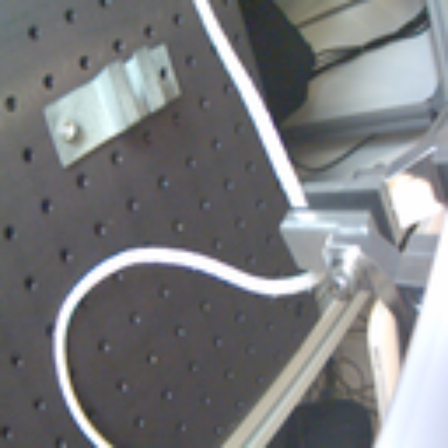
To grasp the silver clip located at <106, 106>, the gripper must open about 3.3 centimeters.
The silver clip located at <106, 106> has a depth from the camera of 21.5 centimeters.
